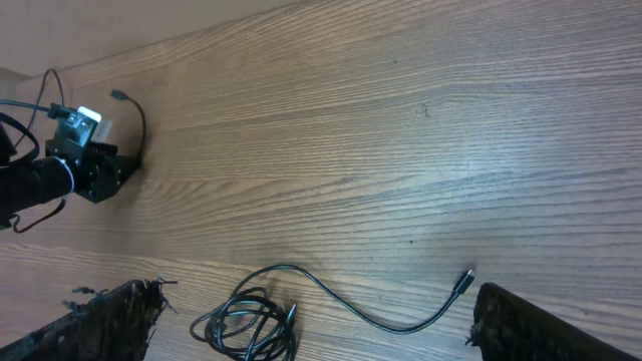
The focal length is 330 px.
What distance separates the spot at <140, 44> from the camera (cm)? Approx. 58.7 centimetres.
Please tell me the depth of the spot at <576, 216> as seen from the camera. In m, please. Approx. 0.308 metres.
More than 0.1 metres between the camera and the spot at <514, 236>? Yes.
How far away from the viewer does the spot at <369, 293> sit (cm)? Approx. 38.0 centimetres.
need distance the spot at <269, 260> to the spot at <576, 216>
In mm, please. Approx. 347 millimetres.
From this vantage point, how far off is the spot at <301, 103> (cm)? Approx. 44.5 centimetres.
